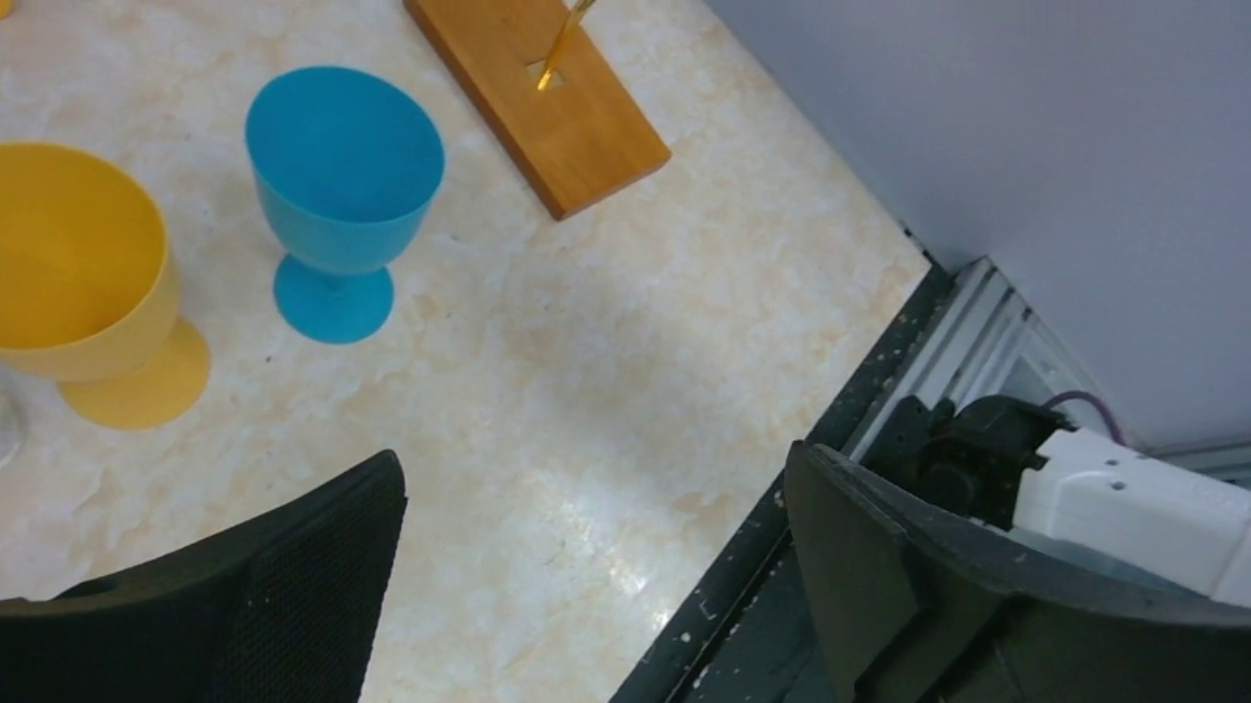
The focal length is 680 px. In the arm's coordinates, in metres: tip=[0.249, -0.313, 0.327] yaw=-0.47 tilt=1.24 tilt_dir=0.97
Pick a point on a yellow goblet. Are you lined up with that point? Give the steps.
Yellow goblet: pixel (55, 292)
Going straight down, the gripper lands at: (421, 562)
Offset right in the picture ≈ -0.188 m
Offset up in the picture ≈ 0.105 m
Picture right, in the arm's axes = (cos(yaw), sin(yaw)) = (cos(-0.47), sin(-0.47)) = (0.892, -0.453)
Picture up, in the arm's axes = (-sin(yaw), cos(yaw)) = (0.453, 0.892)
Move = offset right * picture right + offset up * picture up = -0.188 * (0.892, -0.453) + 0.105 * (0.453, 0.892) = (-0.120, 0.179) m
New position = tip + move = (0.249, -0.313) + (-0.120, 0.179) = (0.129, -0.134) m
Distance to move = sqrt((-0.120)^2 + 0.179^2) = 0.216 m
Lined up (within 0.02 m)? 0.216 >= 0.02, so no
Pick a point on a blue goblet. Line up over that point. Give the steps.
Blue goblet: pixel (345, 149)
Going straight down, the gripper lands at: (421, 562)
Offset right in the picture ≈ -0.075 m
Offset up in the picture ≈ 0.200 m
Picture right, in the arm's axes = (cos(yaw), sin(yaw)) = (cos(-0.47), sin(-0.47)) = (0.892, -0.453)
Picture up, in the arm's axes = (-sin(yaw), cos(yaw)) = (0.453, 0.892)
Move = offset right * picture right + offset up * picture up = -0.075 * (0.892, -0.453) + 0.200 * (0.453, 0.892) = (0.024, 0.212) m
New position = tip + move = (0.249, -0.313) + (0.024, 0.212) = (0.273, -0.101) m
Distance to move = sqrt(0.024^2 + 0.212^2) = 0.213 m
Already lined up (within 0.02 m)? 0.213 >= 0.02, so no
